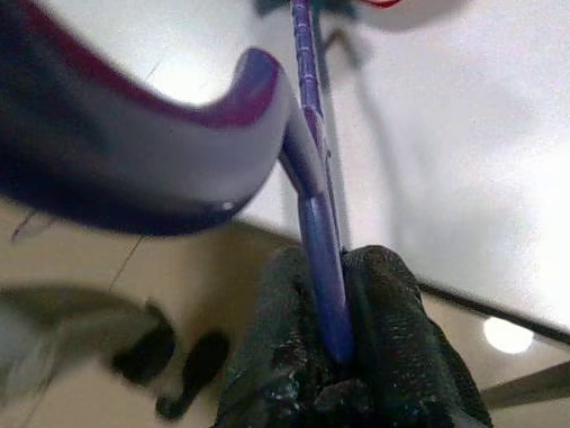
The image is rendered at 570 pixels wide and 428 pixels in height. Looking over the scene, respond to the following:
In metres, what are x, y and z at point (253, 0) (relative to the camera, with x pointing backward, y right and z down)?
(-0.247, -0.017, -0.114)

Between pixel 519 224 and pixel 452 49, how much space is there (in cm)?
9.1

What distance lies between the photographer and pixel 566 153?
18.5cm

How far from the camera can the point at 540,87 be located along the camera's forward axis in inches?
7.83

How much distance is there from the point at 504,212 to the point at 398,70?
0.272 ft

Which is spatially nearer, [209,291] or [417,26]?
[417,26]

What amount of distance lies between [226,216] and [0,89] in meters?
0.027

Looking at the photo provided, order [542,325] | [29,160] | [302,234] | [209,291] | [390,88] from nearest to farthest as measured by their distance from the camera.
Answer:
[29,160]
[302,234]
[542,325]
[390,88]
[209,291]

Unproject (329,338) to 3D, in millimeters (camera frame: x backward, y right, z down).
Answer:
(-67, 7, 19)

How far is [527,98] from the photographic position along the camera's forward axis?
0.197 m

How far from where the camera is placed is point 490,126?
195mm

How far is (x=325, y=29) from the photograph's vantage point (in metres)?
0.230

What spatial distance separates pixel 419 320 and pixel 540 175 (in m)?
0.145

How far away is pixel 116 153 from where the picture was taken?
0.157 feet

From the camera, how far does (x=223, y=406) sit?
6.3cm

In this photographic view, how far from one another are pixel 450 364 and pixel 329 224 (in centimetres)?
2.7

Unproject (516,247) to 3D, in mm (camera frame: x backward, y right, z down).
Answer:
(-173, 90, 13)

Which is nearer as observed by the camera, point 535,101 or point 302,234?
point 302,234

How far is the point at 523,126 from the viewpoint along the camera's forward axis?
0.632 ft

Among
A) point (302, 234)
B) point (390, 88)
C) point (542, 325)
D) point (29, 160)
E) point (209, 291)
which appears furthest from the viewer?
point (209, 291)

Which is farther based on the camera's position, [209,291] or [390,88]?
[209,291]

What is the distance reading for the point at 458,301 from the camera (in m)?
0.172

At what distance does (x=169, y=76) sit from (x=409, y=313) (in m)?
0.200
